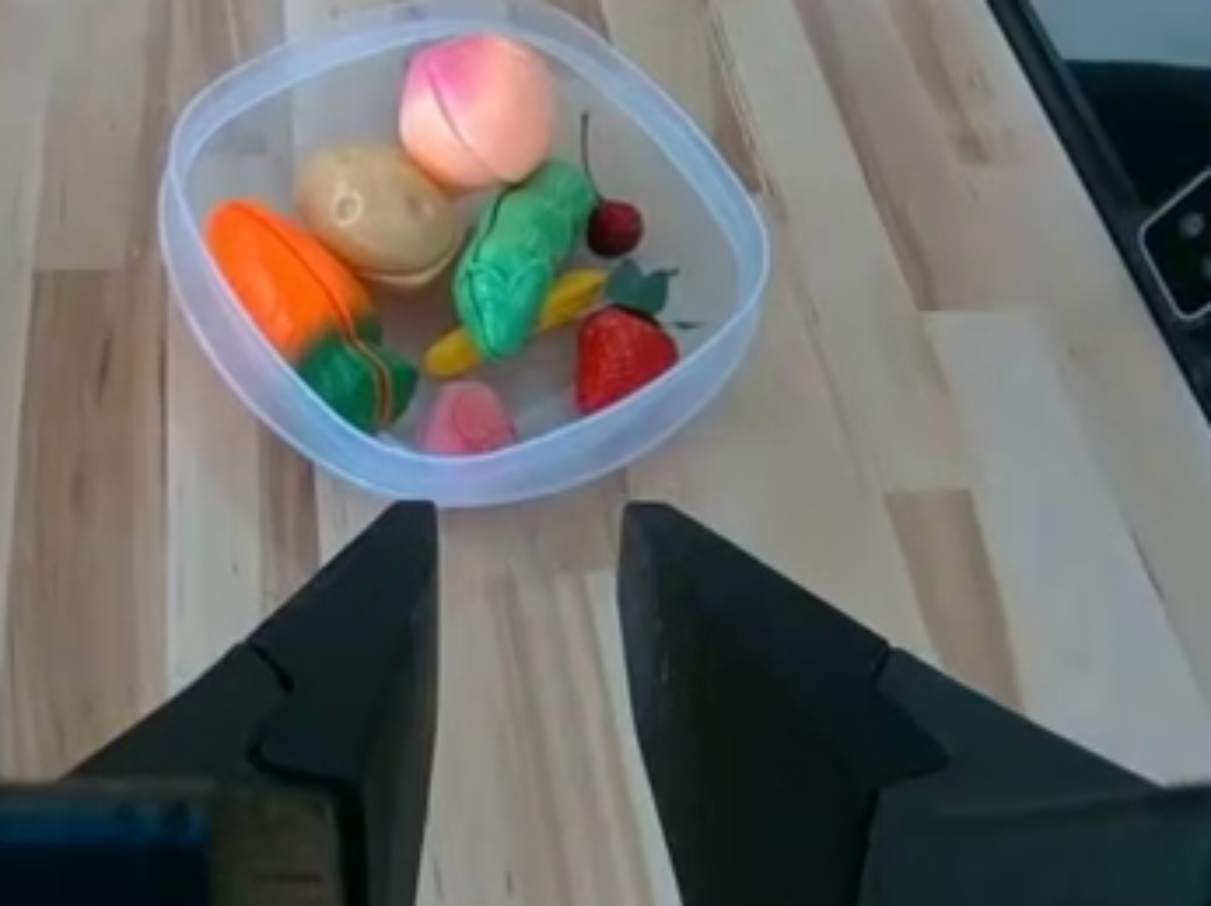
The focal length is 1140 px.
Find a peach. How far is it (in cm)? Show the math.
Pixel: (481, 85)
Edge pixels: (476, 36), (476, 190)
Size in the image = 190 - 36 = 154 px
True size: about 4.7 cm
Distance = focal length * true size / size in the image = 1140 * 4.7 / 154 = 34.8 cm
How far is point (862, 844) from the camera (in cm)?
6.0
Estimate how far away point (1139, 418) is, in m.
0.404
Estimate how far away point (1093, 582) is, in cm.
36.6
